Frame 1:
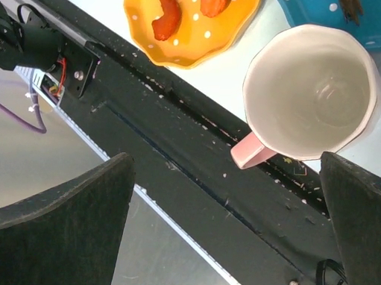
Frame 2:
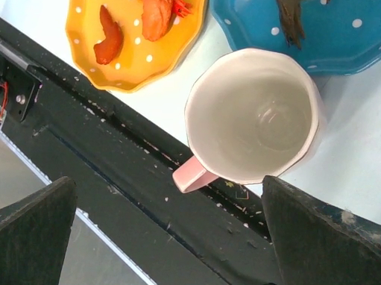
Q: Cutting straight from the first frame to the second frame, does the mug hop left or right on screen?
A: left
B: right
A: A
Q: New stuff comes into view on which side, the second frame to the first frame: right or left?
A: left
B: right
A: A
